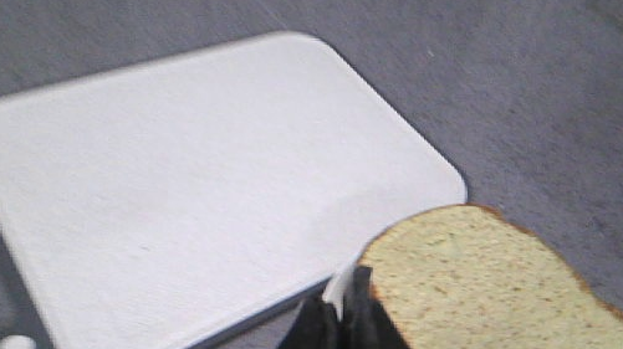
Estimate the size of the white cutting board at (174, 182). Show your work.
Physical size ~ 30.0 cm
Edge pixels: (14, 259), (371, 89)
Size in pixels = sqrt((371 - 14)**2 + (259 - 89)**2) = 395 px
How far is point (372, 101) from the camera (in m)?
0.52
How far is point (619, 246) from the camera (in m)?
0.46
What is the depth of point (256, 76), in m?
0.51
